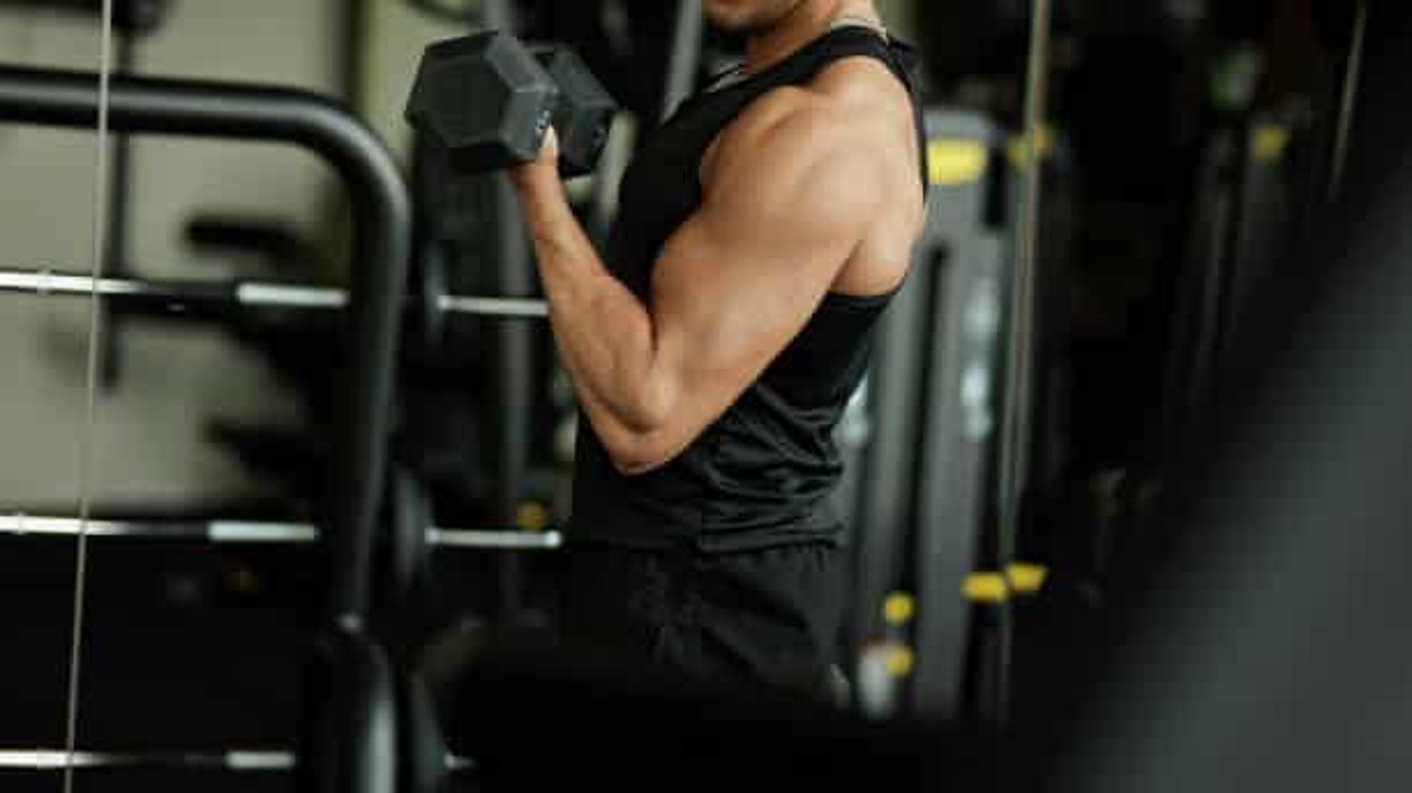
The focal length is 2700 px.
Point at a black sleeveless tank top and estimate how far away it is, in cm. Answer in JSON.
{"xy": [785, 399], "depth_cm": 301.1}
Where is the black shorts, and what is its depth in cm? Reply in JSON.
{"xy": [714, 614], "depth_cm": 313.1}
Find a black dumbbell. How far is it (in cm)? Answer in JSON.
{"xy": [508, 104], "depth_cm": 271.8}
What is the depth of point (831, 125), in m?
2.848
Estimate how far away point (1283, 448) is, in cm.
156.2
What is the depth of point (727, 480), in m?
3.053
